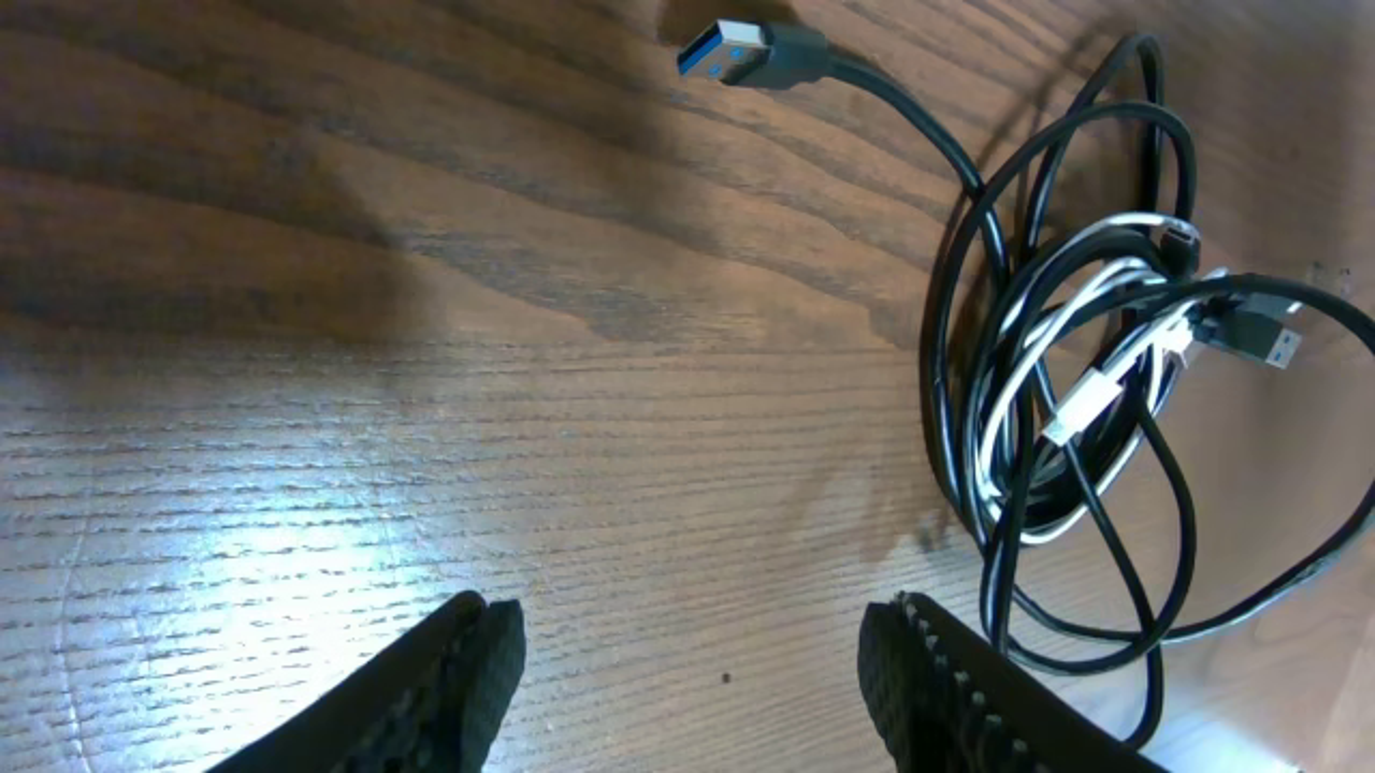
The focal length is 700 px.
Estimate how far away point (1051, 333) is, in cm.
20.4
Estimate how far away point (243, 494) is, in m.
0.114
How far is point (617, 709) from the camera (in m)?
0.174
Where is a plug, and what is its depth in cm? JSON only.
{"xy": [742, 54], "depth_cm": 12.9}
